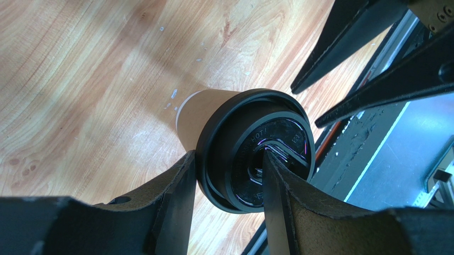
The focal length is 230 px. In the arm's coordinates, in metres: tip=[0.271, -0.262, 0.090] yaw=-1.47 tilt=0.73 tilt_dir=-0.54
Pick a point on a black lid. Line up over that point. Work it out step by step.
Black lid: pixel (239, 132)
Where the gripper would land: (229, 158)
Error right in the picture: about -0.002 m
Error up in the picture: about 0.023 m
Picture right, in the arm's axes = (cos(yaw), sin(yaw)) = (cos(-1.47), sin(-1.47)) = (0.101, -0.995)
Picture up, in the arm's axes = (-sin(yaw), cos(yaw)) = (0.995, 0.101)
Move = error right * picture right + error up * picture up = -0.002 * (0.101, -0.995) + 0.023 * (0.995, 0.101) = (0.023, 0.004) m
Goal = tip + move = (0.271, -0.262) + (0.023, 0.004) = (0.294, -0.258) m
Length of the move = sqrt(0.023^2 + 0.004^2) = 0.023 m
Already lined up (within 0.02 m)? 0.023 >= 0.02, so no
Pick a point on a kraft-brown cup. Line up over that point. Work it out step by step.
Kraft-brown cup: pixel (200, 114)
Where the gripper would land: (229, 158)
Error right in the picture: about -0.007 m
Error up in the picture: about 0.024 m
Picture right, in the arm's axes = (cos(yaw), sin(yaw)) = (cos(-1.47), sin(-1.47)) = (0.101, -0.995)
Picture up, in the arm's axes = (-sin(yaw), cos(yaw)) = (0.995, 0.101)
Move = error right * picture right + error up * picture up = -0.007 * (0.101, -0.995) + 0.024 * (0.995, 0.101) = (0.023, 0.009) m
Goal = tip + move = (0.271, -0.262) + (0.023, 0.009) = (0.294, -0.253) m
Length of the move = sqrt(0.023^2 + 0.009^2) = 0.025 m
Already lined up (within 0.02 m)? 0.025 >= 0.02, so no
